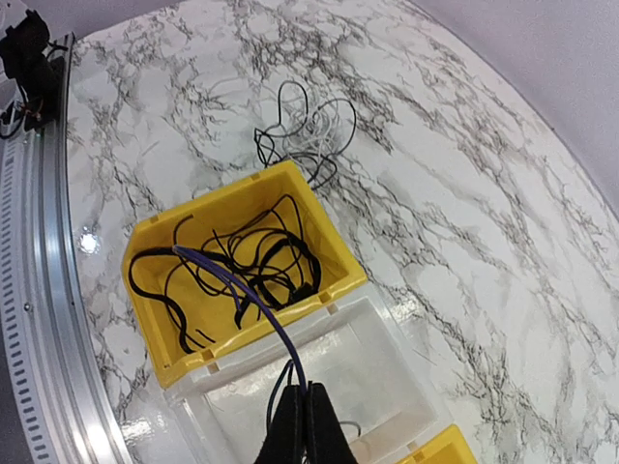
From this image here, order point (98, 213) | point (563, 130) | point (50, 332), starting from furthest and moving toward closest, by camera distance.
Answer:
point (563, 130) → point (98, 213) → point (50, 332)

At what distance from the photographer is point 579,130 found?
0.403m

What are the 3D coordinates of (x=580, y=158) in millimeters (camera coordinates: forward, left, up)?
(412, -466, 119)

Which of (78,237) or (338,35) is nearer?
(78,237)

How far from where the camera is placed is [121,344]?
27.3cm

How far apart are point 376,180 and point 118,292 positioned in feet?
0.985

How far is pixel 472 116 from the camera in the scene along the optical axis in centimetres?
42.6

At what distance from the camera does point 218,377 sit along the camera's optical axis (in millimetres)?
202

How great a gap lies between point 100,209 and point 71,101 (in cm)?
24.4

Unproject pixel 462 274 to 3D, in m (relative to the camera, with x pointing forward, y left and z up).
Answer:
(0.318, -0.168, -0.047)

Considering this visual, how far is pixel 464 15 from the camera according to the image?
51.5 cm

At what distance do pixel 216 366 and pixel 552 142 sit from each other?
1.835 ft

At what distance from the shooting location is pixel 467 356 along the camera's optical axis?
0.280m

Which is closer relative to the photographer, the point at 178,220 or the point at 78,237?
the point at 178,220

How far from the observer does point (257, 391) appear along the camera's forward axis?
261 mm

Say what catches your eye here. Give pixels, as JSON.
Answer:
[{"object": "white bin", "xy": [387, 361]}]

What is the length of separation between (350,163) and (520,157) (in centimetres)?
25.9

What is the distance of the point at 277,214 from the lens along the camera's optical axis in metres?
0.307
